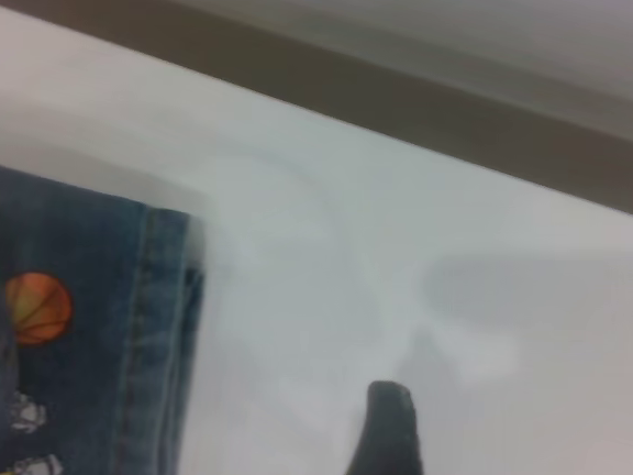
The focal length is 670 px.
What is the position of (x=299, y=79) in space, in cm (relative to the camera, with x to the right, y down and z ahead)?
(-0.9, -8.5, 36.3)

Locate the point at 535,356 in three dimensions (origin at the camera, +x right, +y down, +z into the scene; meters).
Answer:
(0.096, 0.052, 0.293)

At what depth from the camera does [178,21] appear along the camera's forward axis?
1.215 feet

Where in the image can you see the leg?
[91, 343]

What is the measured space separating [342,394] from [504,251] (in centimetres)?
9.8

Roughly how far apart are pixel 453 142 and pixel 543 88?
0.169 ft

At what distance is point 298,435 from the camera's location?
297 millimetres

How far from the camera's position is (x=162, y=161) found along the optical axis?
1.066ft

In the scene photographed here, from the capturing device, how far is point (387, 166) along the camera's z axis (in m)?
0.315

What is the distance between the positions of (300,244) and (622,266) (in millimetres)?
143

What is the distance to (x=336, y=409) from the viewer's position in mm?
297

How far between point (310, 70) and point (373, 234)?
0.108 meters

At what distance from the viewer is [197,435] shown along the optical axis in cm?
30.2

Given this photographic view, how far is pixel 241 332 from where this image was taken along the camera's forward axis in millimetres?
307

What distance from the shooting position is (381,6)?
0.340m
